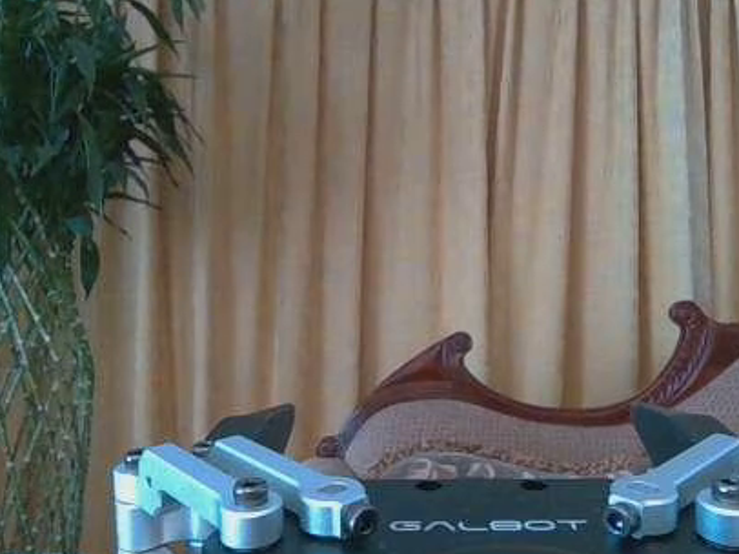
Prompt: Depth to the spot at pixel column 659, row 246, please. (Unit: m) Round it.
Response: About 2.2 meters

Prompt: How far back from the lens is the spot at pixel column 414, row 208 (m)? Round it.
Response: About 2.3 meters

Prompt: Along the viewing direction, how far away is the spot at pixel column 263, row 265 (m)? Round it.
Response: About 2.4 meters

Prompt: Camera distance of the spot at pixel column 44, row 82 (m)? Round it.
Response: About 1.7 meters

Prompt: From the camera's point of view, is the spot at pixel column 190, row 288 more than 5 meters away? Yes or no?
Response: No

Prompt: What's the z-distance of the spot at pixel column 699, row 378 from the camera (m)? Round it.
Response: About 1.7 meters

